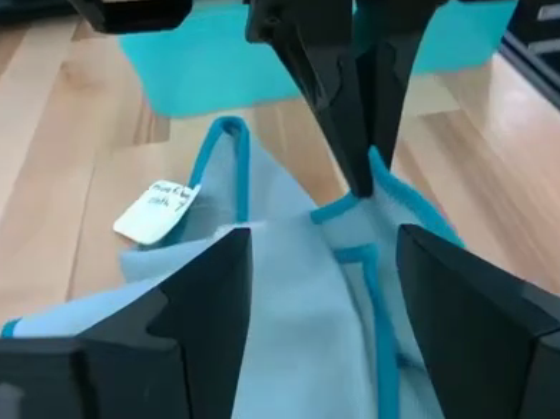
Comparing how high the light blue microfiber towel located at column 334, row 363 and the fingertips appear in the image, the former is lower.
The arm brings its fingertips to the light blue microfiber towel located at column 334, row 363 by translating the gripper 0 inches right, 2 inches down and 1 inch forward.
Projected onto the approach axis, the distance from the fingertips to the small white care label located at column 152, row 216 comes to 4 inches.
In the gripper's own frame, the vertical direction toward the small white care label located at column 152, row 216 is down.
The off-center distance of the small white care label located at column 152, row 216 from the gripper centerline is 3 inches left.
